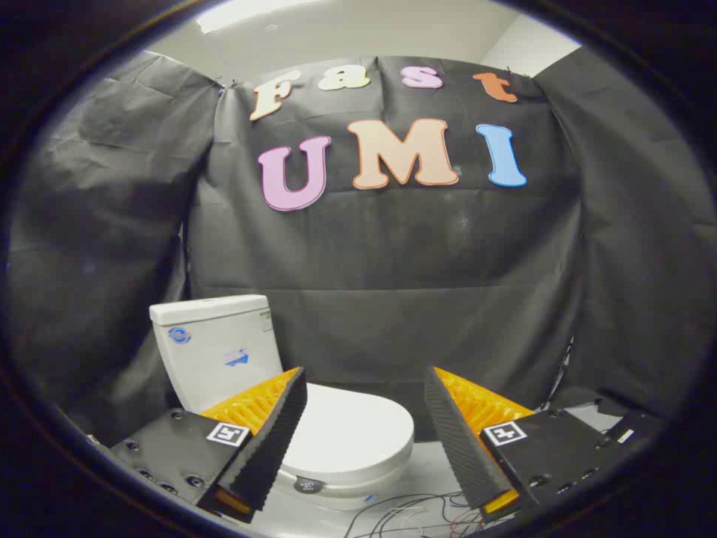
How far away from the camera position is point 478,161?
0.65m

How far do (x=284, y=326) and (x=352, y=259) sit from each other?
35.3cm

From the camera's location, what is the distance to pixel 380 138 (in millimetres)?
688

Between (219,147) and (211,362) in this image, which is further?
(219,147)

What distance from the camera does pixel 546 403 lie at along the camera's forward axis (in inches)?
24.68

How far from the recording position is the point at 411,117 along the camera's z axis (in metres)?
0.67

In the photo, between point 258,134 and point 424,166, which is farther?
point 258,134

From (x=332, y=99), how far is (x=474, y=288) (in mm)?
933

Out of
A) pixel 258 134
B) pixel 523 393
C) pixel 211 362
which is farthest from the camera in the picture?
pixel 258 134

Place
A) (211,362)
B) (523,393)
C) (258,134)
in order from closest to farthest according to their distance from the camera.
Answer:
(211,362) < (523,393) < (258,134)

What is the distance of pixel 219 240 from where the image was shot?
827 millimetres

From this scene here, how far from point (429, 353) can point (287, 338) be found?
480 millimetres

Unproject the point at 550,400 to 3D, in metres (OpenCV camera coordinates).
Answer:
(0.781, 0.613, 0.615)

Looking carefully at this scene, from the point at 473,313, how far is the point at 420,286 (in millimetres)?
196

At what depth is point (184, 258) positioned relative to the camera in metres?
0.81

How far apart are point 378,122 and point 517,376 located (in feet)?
3.68

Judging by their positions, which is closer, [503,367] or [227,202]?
[503,367]

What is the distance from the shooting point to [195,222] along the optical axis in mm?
817

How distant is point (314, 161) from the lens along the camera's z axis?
0.75 metres

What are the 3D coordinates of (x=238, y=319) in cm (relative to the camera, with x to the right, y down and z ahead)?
(-29.2, 13.6, 53.1)

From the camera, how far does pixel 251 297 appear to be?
1.995 ft

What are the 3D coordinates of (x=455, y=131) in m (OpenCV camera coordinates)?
(0.314, -0.539, 0.652)

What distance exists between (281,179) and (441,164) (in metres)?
0.54
